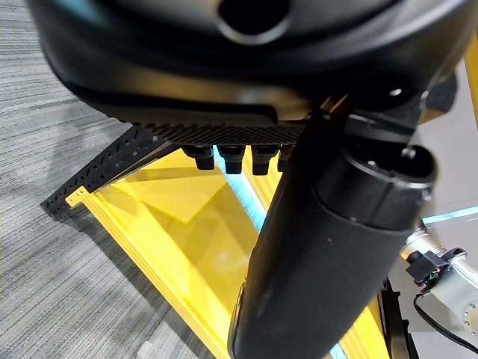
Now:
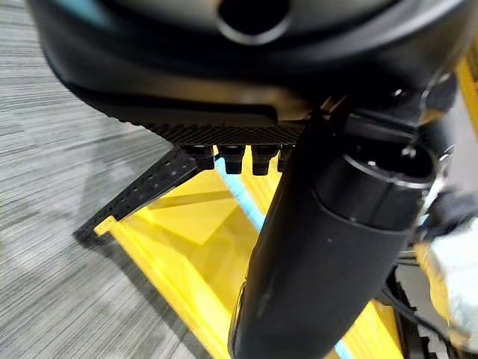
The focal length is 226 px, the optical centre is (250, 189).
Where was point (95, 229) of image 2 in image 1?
[66, 200]
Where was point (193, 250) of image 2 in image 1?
[178, 229]
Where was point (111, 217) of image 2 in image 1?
[83, 187]
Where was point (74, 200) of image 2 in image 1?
[41, 167]
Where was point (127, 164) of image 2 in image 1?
[103, 129]
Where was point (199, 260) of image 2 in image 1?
[183, 238]
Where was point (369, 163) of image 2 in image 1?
on the gripper
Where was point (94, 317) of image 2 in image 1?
[67, 294]
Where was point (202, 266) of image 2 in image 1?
[187, 244]
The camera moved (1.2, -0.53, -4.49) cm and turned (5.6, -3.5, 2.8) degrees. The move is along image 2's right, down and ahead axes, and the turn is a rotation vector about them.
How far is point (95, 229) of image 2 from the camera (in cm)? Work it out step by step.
In image 1: (66, 200)
Lens distortion: small
Corrected for the turn = (66, 200) rotated by (-5.6, 3.5, -2.8) degrees = (87, 230)
Shift in x = 87 - 95 = -8 px, too small to triangulate
Estimated depth ≈ 55.6 cm
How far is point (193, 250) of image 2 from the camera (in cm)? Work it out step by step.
In image 1: (178, 229)
Lens distortion: small
Corrected for the turn = (178, 229) rotated by (-5.6, 3.5, -2.8) degrees = (194, 255)
Shift in y = 255 - 250 = 5 px, too small to triangulate
Estimated depth ≈ 65.5 cm
